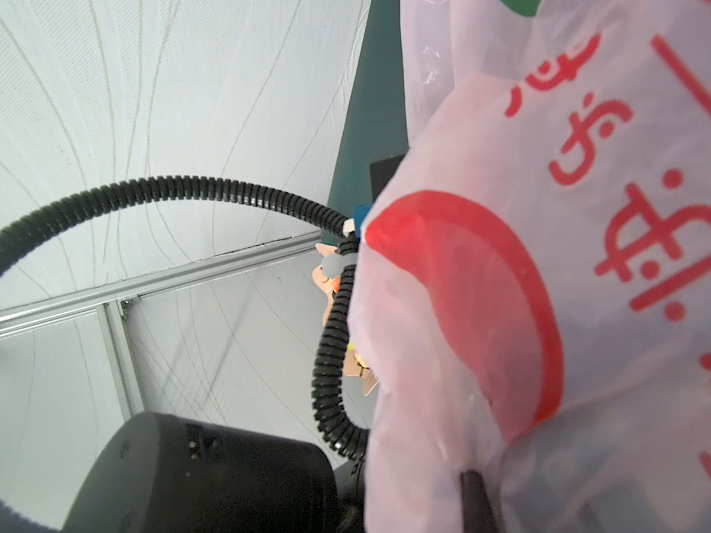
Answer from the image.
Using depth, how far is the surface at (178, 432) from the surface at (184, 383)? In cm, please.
78.4 cm

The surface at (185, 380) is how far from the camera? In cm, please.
85.2 cm

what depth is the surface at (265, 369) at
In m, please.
0.878 m

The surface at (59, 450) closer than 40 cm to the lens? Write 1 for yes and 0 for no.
0

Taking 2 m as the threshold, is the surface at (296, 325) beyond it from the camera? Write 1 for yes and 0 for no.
0

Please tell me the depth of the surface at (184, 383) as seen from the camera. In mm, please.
850 mm

